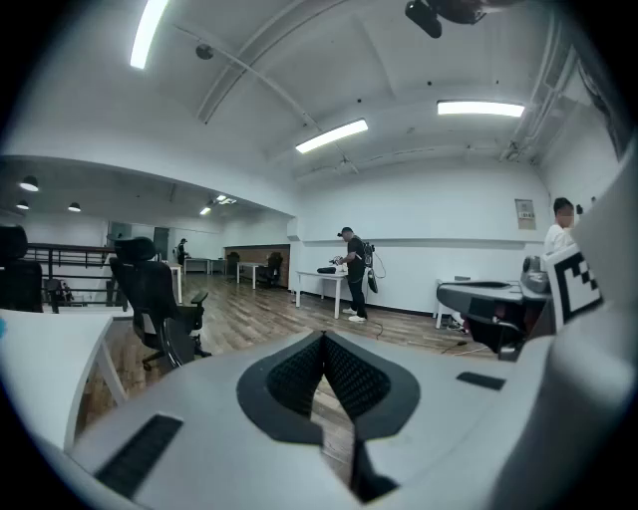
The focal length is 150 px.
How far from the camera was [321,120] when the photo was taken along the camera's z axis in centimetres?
226.4

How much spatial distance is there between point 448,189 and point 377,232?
175.4cm

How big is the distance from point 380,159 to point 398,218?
1.391m

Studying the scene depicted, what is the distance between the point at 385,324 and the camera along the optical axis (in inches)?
93.50

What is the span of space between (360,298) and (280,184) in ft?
11.138

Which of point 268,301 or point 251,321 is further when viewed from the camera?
point 268,301

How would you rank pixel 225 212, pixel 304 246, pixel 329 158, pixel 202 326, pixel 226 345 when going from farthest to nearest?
pixel 225 212
pixel 304 246
pixel 329 158
pixel 202 326
pixel 226 345

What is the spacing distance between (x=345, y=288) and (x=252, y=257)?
4010 mm

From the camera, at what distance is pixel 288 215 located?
13.623 ft

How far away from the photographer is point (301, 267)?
173.00 inches

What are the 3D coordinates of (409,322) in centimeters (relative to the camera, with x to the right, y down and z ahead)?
(161.4, 120.5, 241.4)

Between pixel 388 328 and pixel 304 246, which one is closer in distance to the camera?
pixel 388 328

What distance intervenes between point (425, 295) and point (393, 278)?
2.482ft

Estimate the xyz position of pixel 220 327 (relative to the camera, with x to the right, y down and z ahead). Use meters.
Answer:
(-1.457, 1.026, 1.836)

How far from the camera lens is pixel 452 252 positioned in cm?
242.4

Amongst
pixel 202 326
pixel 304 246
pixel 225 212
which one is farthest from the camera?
pixel 225 212

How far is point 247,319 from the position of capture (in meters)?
2.264

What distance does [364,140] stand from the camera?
2.558 m

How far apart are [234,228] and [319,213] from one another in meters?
4.738

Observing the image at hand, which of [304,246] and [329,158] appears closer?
[329,158]

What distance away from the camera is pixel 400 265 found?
9.820 ft

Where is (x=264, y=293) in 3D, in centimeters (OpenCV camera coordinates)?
(-161.6, 104.9, 409.5)

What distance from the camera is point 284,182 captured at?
3824 mm
